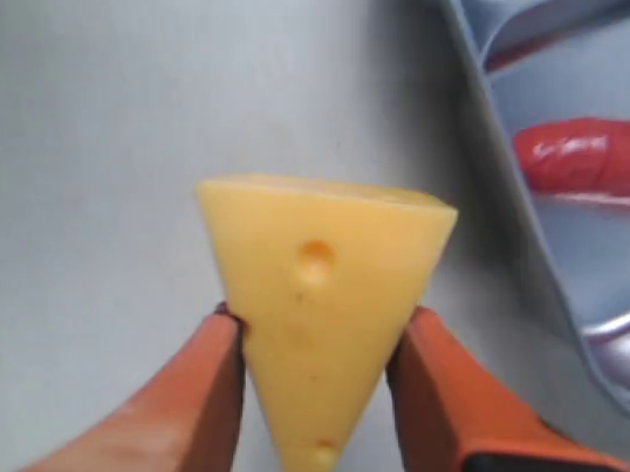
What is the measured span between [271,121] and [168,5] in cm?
5.4

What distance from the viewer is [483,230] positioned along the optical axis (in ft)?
0.70

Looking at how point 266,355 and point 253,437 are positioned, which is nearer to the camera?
point 266,355

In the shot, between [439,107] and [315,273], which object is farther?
[439,107]

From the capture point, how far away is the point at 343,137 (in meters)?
0.21

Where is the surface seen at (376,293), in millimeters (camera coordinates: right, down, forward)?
(12, 11, 110)

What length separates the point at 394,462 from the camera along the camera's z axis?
8.54 inches

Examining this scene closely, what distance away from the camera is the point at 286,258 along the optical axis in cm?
10.9

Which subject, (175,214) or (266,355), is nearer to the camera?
(266,355)

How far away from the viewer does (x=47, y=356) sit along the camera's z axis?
0.678 ft

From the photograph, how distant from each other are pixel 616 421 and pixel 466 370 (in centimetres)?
16.4

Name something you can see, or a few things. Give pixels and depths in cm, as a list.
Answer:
- sausage [613, 157]: 18.6 cm
- cheese [314, 280]: 11.0 cm

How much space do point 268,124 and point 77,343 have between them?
0.10 metres

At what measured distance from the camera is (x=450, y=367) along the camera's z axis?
0.306 feet

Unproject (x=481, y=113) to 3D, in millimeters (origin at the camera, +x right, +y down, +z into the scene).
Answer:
(60, -44, 206)

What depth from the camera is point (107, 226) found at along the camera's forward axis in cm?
20.5

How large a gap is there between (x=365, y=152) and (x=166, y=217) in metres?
0.07

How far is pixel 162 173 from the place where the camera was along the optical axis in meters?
0.20
